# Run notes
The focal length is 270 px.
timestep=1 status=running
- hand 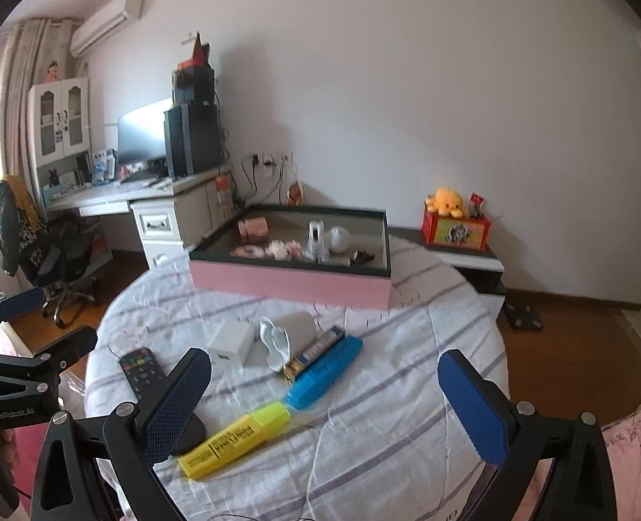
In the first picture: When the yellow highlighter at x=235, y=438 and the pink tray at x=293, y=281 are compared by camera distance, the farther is the pink tray.
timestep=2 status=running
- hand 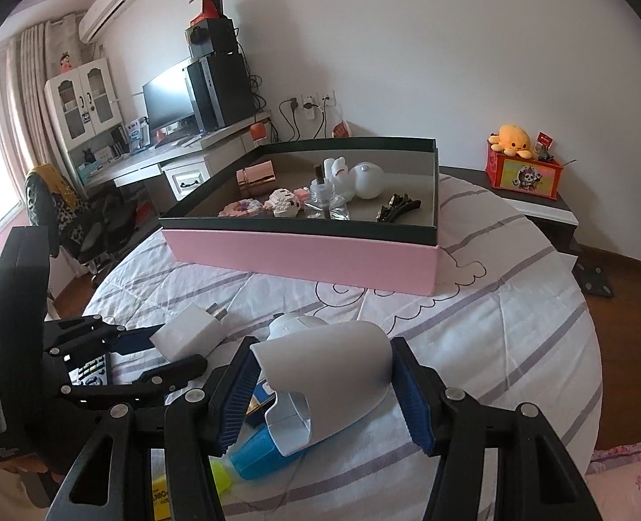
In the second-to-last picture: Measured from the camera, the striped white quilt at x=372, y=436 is 18.1 cm away.
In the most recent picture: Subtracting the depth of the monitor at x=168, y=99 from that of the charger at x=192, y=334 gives -104.1 cm.
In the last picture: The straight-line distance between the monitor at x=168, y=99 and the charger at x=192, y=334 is 166.1 cm.
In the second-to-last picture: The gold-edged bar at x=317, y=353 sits 25.1 cm from the camera.
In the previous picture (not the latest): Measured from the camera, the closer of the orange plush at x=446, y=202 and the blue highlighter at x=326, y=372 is the blue highlighter.
